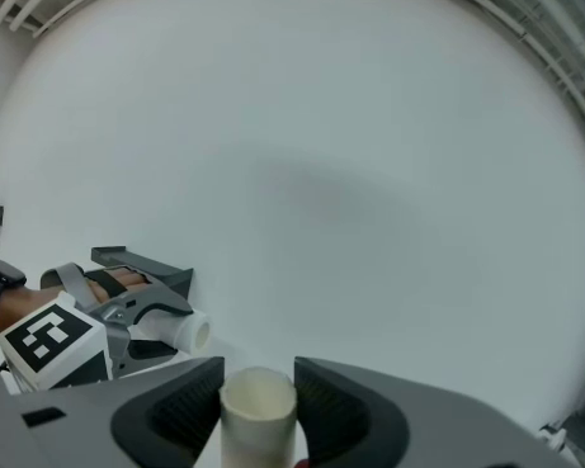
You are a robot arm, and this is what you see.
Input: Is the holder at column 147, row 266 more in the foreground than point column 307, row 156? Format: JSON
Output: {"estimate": true}
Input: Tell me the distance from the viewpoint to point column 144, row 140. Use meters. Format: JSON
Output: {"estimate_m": 0.312}
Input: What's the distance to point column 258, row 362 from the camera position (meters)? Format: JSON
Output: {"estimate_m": 0.293}
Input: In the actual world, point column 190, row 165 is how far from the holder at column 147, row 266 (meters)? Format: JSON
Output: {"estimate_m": 0.193}
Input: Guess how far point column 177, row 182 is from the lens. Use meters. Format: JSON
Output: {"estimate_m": 0.309}
